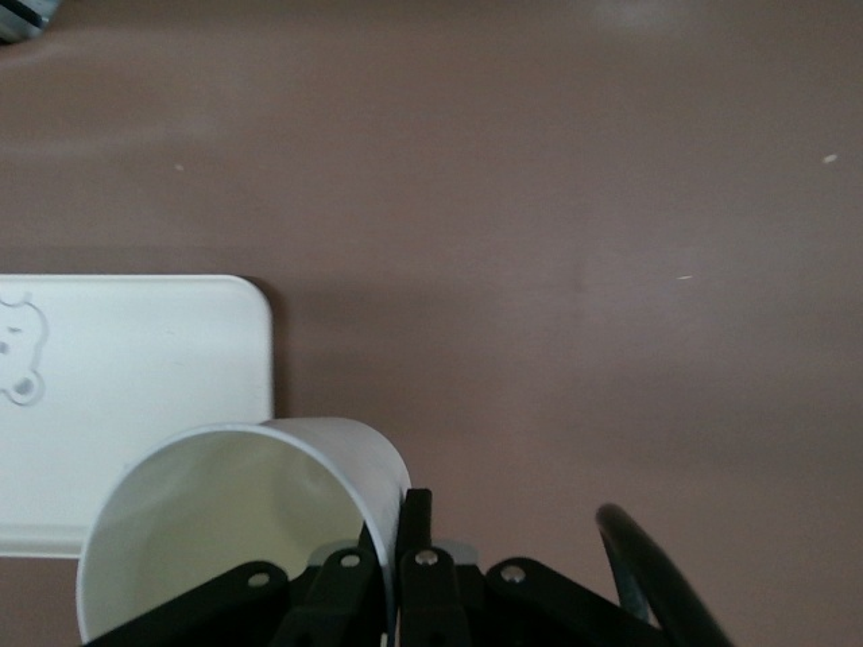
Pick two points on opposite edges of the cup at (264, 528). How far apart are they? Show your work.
Physical size ≈ 7.1 cm
Edge pixels: (91, 531), (396, 527)
Apparent size = √((396 - 91)² + (531 - 527)²) = 305 px
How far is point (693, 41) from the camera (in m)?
0.36
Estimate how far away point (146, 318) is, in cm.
39.7
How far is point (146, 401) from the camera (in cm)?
40.1
